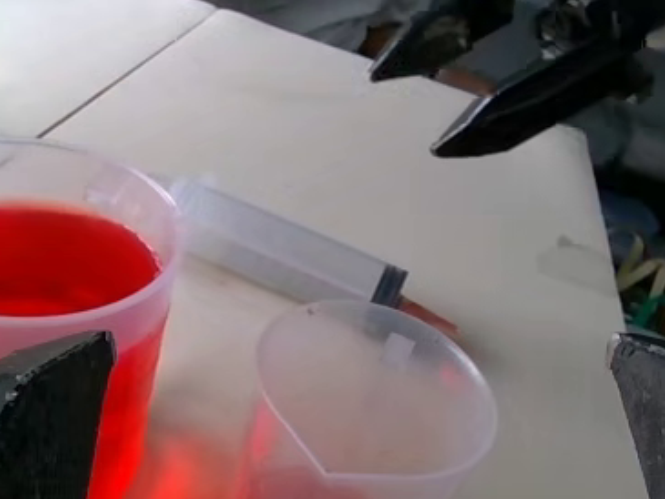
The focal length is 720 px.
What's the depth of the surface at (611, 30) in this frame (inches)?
11.6 in from the camera.
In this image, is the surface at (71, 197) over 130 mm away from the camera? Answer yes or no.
Yes
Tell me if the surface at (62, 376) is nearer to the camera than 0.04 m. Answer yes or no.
No
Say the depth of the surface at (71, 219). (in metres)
About 0.243 m from the camera.
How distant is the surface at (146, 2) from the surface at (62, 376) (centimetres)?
About 67.3 cm apart.
